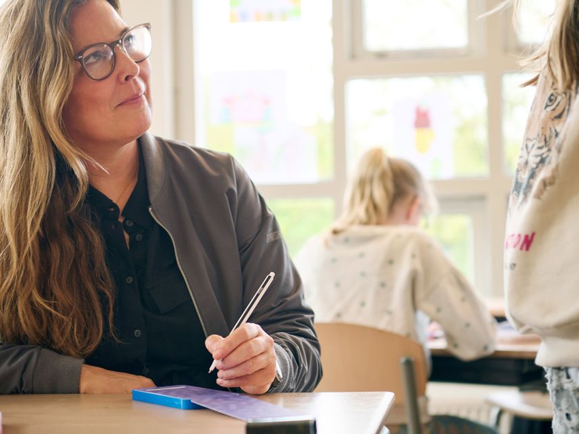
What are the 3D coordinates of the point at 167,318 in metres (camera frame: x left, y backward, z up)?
(0.21, -1.40, -0.18)

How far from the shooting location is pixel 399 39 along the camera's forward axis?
4.11 m

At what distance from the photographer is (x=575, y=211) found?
40.3 inches

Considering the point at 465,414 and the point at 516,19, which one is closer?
the point at 516,19

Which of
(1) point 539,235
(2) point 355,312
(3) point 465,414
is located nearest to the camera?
(1) point 539,235

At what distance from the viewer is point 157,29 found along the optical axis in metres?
4.04

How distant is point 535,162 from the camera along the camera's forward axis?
1.09 m

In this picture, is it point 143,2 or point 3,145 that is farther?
point 143,2

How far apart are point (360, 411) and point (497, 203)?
123 inches

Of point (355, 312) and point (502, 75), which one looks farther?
point (502, 75)

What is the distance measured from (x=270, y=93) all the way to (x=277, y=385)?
125 inches

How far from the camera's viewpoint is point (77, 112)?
1493 mm

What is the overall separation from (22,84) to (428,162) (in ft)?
9.30

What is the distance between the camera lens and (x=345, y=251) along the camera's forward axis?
2.53m

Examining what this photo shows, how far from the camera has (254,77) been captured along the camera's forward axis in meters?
4.24

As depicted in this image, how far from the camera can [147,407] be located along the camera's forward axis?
1.01 meters

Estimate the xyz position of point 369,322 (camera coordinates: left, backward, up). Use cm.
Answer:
(-24, -247, -32)

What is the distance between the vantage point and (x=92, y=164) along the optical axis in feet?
4.93

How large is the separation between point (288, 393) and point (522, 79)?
3256mm

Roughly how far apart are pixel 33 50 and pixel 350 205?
4.86 feet

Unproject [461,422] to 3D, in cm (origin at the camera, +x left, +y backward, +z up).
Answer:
(-51, -236, -60)

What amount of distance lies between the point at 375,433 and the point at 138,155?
866 millimetres

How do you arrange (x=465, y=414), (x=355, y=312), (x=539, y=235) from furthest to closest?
(x=465, y=414), (x=355, y=312), (x=539, y=235)
